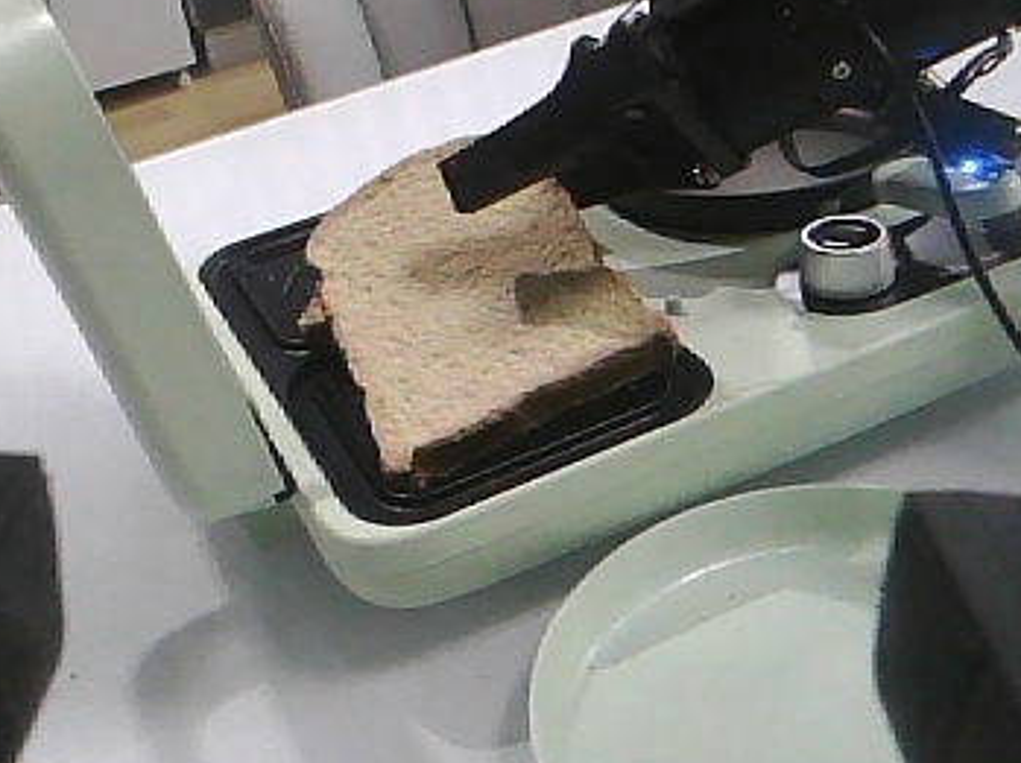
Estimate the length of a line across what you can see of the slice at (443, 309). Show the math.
Actual span ≈ 10.1 cm
Edges: (347, 360), (589, 234)
Apparent span = √((589 - 347)² + (360 - 234)²) = 273 px
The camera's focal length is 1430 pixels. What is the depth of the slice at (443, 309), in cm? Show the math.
Distance = focal length · actual span / apparent span = 1430 · 10.1 / 273 = 52.9 cm
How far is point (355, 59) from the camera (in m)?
1.421
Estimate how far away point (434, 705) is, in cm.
46.1
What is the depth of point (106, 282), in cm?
37.5
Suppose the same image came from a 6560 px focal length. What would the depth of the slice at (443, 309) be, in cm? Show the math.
Distance = focal length · actual span / apparent span = 6560 · 10.1 / 273 = 242.7 cm
